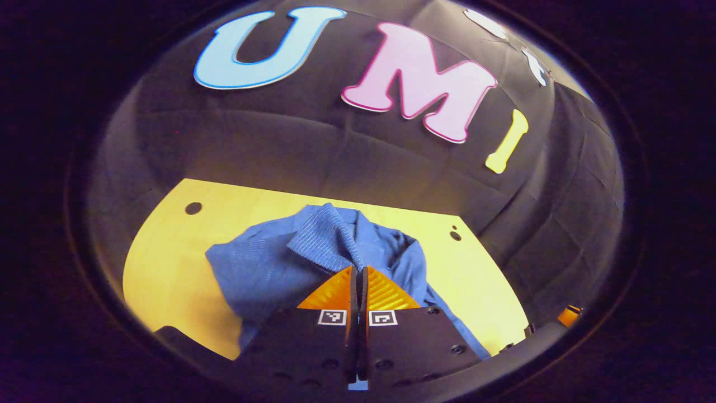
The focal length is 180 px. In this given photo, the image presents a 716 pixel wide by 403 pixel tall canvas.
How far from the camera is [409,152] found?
39.7 cm

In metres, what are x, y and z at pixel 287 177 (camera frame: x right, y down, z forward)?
(-0.176, -0.084, 0.415)

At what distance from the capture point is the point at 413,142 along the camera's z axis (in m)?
0.375

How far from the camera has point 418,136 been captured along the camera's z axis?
36.0 cm

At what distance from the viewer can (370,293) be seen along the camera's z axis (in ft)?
0.302

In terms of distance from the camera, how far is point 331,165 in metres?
0.408

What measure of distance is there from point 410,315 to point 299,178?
42.2 centimetres

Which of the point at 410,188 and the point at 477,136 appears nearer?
the point at 477,136

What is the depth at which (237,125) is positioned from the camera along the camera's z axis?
278 mm

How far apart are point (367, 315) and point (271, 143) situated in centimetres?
39.0

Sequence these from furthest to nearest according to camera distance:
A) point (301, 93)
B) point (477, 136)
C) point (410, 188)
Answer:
point (410, 188) > point (477, 136) > point (301, 93)

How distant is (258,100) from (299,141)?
0.142 meters

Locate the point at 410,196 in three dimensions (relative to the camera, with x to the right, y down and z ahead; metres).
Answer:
(0.156, -0.038, 0.519)

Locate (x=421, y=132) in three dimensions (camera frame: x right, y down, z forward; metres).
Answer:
(0.142, -0.191, 0.352)

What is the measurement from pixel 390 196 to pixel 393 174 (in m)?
0.084

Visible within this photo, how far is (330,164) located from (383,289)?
363 mm

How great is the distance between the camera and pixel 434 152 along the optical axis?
398 mm

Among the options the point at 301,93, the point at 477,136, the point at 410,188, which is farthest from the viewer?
the point at 410,188

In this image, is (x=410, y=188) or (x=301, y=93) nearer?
(x=301, y=93)

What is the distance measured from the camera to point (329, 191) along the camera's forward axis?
473 mm

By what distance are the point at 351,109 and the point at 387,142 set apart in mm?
119

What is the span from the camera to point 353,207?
1.640ft

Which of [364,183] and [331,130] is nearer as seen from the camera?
[331,130]
